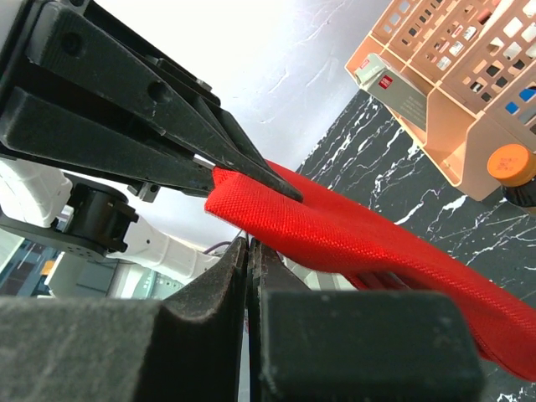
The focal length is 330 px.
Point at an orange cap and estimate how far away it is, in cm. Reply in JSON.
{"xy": [512, 163], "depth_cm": 24.0}
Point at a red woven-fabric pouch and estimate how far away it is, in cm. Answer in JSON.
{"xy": [328, 234], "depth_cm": 12.1}
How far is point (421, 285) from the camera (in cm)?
12.9
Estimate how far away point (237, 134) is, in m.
0.186
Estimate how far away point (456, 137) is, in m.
0.398
